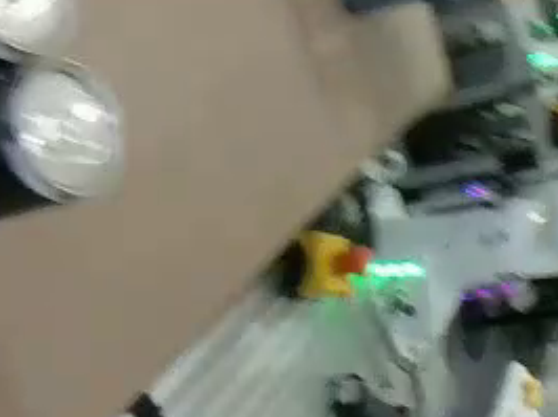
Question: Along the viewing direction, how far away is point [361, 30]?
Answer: 94.0 centimetres.

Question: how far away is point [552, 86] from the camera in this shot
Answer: 289.0 centimetres.

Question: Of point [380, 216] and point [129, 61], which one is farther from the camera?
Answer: Point [380, 216].

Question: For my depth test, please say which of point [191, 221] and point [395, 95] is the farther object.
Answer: Point [395, 95].

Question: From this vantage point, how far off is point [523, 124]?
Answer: 287.0 centimetres.

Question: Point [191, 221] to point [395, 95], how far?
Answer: 49.7 centimetres.

